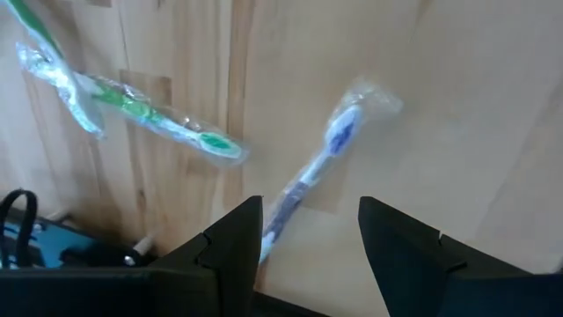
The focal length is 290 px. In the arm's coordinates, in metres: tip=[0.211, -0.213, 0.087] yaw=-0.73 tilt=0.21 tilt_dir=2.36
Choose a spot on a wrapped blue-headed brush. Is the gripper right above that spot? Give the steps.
Wrapped blue-headed brush: pixel (321, 163)
Going straight down, the gripper lands at: (325, 146)
Error right in the picture ≈ -0.003 m
Error up in the picture ≈ -0.013 m
Picture right, in the arm's axes = (cos(yaw), sin(yaw)) = (cos(-0.73), sin(-0.73)) = (0.745, -0.667)
Picture up, in the arm's axes = (-sin(yaw), cos(yaw)) = (0.667, 0.745)
Move = error right · picture right + error up · picture up = -0.003 · (0.745, -0.667) + (-0.013) · (0.667, 0.745) = (-0.011, -0.008) m
New position = tip + move = (0.211, -0.213) + (-0.011, -0.008) = (0.200, -0.221) m
Distance to move = √((-0.011)² + (-0.008)²) = 0.014 m
Lined up (within 0.02 m)? 0.014 < 0.02, so yes
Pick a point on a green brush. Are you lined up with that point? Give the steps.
Green brush: pixel (150, 114)
Going straight down, the gripper lands at: (325, 146)
Error right in the picture ≈ -0.135 m
Error up in the picture ≈ 0.016 m
Picture right, in the arm's axes = (cos(yaw), sin(yaw)) = (cos(-0.73), sin(-0.73)) = (0.745, -0.667)
Picture up, in the arm's axes = (-sin(yaw), cos(yaw)) = (0.667, 0.745)
Move = error right · picture right + error up · picture up = -0.135 · (0.745, -0.667) + 0.016 · (0.667, 0.745) = (-0.090, 0.102) m
New position = tip + move = (0.211, -0.213) + (-0.090, 0.102) = (0.121, -0.111) m
Distance to move = √((-0.090)² + 0.102²) = 0.136 m
Lined up (within 0.02 m)? 0.136 ≥ 0.02, so no
